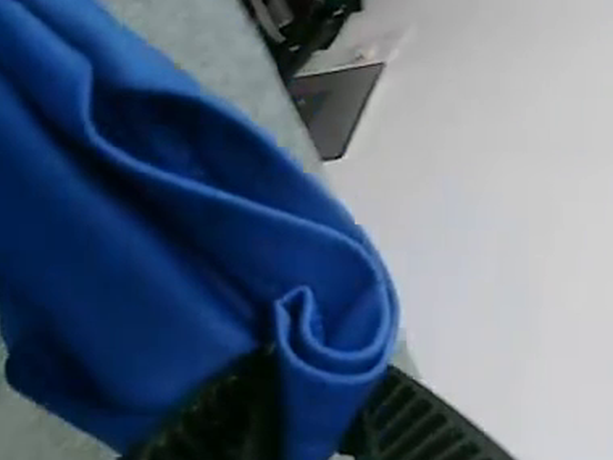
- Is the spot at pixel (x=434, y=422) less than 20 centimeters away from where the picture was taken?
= yes
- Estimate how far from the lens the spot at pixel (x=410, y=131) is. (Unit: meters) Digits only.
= 1.140
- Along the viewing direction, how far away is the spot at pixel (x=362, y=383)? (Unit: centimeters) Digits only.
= 11.9
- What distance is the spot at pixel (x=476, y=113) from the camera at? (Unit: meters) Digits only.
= 1.083
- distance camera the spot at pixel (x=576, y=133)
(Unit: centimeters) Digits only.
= 92.3
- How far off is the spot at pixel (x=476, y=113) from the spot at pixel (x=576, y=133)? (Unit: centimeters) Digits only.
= 19.1
